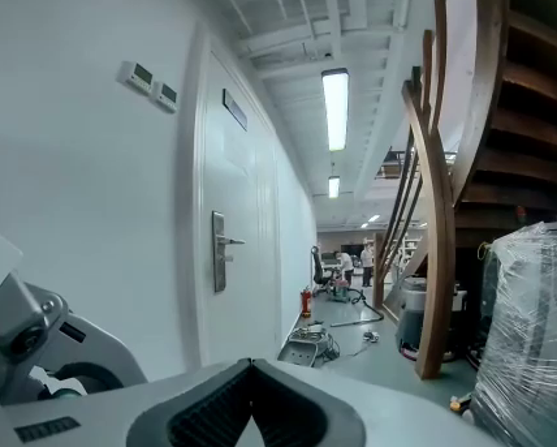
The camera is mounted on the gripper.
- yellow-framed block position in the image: not in the image
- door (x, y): <237, 188>
